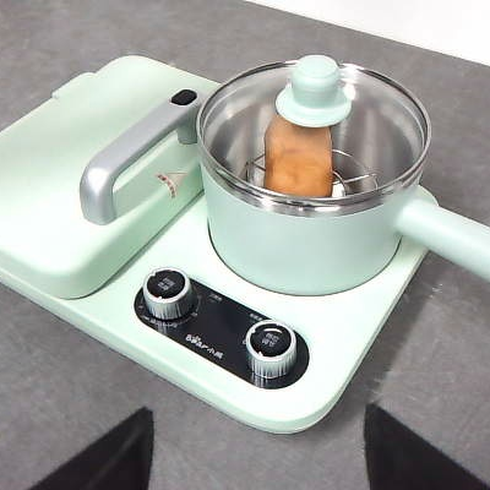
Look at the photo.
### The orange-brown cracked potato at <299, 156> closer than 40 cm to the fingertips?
Yep

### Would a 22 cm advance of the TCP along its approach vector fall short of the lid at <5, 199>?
Yep

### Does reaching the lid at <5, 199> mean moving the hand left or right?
Left

